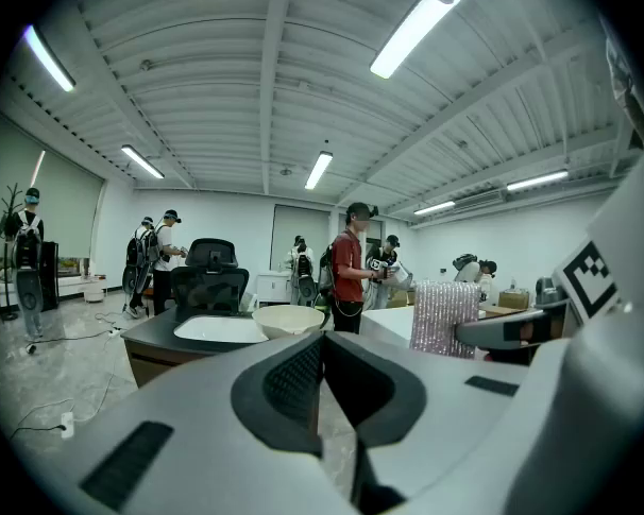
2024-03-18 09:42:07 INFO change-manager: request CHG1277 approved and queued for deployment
(1) closest to cam between the spot at [315, 195] and the point at [288, 321]?
Solution: point at [288, 321]
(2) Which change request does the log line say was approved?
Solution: The log line says that change request CHG1277 was approved.
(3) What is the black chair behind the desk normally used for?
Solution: It is normally used for sitting on, usually while working at a desk.
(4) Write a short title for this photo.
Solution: People at work in a bright white room
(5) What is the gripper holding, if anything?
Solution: Nothing
(6) Which would the camera see as farther away: the spot at [437, 157] or the spot at [271, 216]?
Solution: spot at [271, 216]
